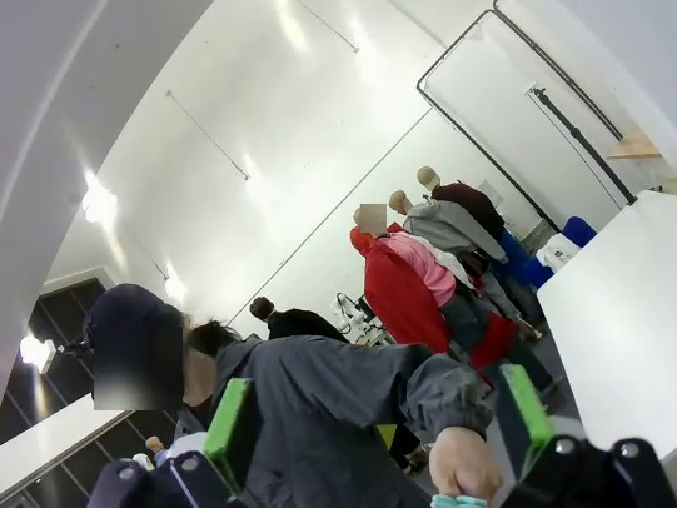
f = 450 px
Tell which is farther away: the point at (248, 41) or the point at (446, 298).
the point at (248, 41)

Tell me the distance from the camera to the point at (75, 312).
about 6.85 meters

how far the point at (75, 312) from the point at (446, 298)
about 6.86 meters

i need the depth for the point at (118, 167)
about 6.00 meters

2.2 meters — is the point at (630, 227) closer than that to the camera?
yep

